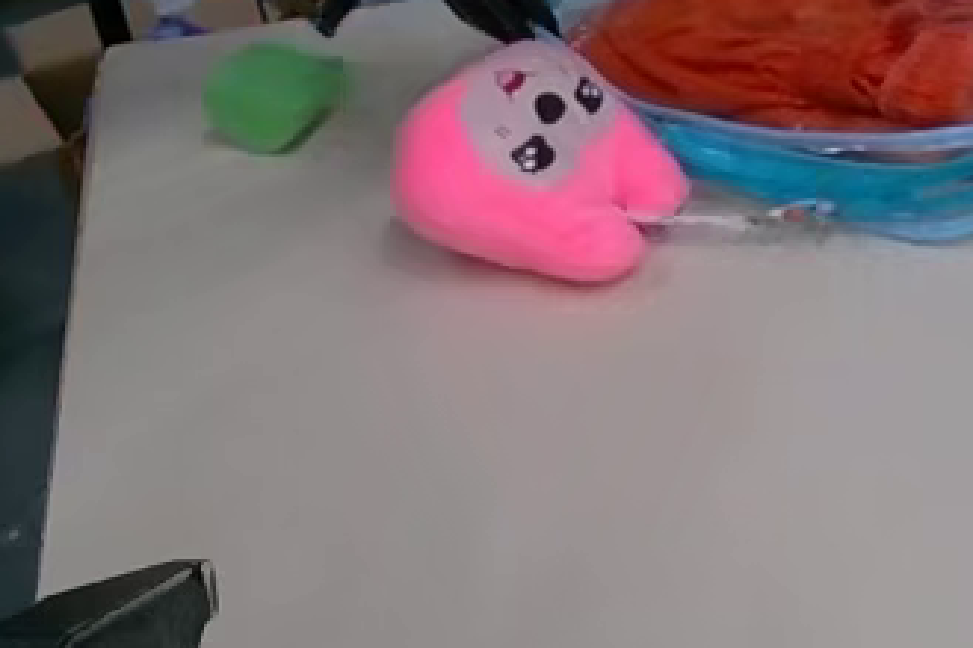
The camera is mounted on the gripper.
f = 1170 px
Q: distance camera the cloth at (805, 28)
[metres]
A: I'd say 0.454 m.
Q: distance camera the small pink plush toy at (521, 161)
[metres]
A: I'd say 0.378 m.
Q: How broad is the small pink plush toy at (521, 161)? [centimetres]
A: Best guess: 8.8 cm.
